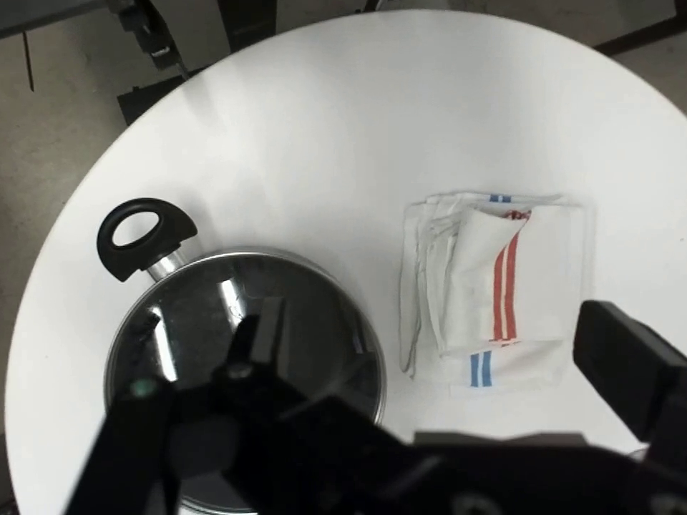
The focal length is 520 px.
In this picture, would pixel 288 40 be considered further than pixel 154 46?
Yes

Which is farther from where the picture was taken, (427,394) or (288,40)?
(427,394)

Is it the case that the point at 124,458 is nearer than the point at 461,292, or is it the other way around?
the point at 124,458

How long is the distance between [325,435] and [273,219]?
47.2cm

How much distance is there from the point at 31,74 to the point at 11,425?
85.7 cm

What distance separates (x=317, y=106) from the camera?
53.7cm

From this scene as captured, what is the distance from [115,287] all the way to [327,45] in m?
0.330

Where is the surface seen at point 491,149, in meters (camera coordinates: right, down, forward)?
(0.158, -0.115, 0.565)

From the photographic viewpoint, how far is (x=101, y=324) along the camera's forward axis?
547 millimetres

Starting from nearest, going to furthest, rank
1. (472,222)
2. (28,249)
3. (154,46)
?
1. (154,46)
2. (472,222)
3. (28,249)

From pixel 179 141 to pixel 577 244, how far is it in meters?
0.435

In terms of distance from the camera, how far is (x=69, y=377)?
552 millimetres

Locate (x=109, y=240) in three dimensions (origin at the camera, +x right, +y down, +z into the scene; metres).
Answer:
(-0.196, -0.014, 0.437)

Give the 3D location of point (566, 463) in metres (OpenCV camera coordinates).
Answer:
(0.039, 0.036, 0.092)

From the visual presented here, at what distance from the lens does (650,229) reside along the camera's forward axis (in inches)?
23.60

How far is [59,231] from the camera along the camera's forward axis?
526mm

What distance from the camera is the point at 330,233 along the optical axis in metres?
0.559

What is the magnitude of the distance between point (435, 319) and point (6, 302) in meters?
1.067

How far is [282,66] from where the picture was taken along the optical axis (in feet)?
1.733

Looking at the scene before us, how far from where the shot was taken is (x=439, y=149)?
55.8 centimetres

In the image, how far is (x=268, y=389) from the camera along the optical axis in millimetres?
109

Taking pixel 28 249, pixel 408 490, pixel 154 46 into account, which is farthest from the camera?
pixel 28 249
